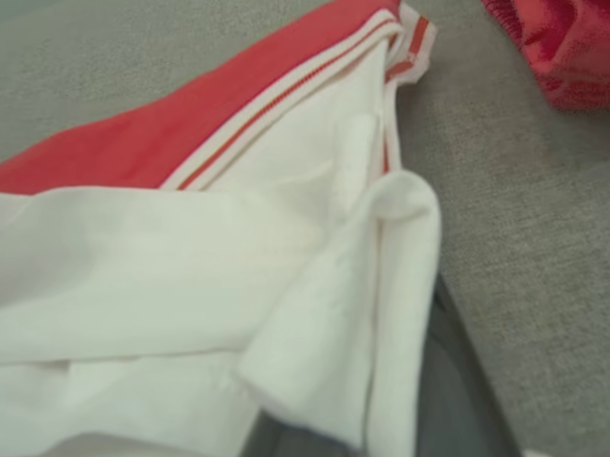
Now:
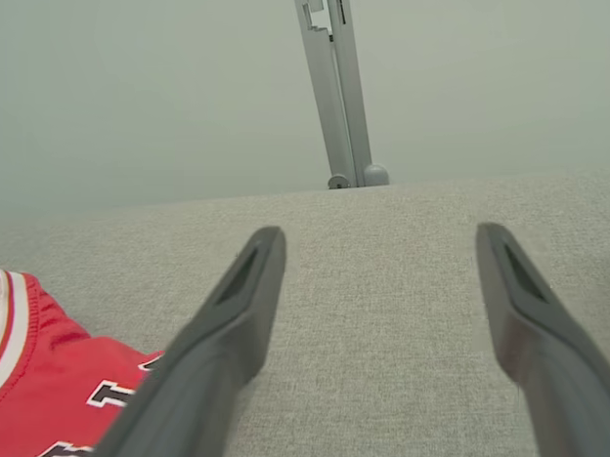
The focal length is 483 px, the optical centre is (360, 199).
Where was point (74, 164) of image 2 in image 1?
out of view
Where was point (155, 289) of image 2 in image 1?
out of view
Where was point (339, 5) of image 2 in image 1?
out of view
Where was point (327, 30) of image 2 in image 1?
out of view
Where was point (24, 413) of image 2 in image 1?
out of view
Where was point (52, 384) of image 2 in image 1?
out of view
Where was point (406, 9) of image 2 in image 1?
out of view
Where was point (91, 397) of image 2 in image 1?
out of view
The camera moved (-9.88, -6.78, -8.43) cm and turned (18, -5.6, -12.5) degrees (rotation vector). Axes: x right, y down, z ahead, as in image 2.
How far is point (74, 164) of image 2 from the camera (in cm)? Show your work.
Same point in image 1: out of view, so can't triangulate
Depth by eye ≈ 85.0 cm
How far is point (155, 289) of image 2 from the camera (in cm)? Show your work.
Same point in image 1: out of view, so can't triangulate
Depth by eye ≈ 36.3 cm
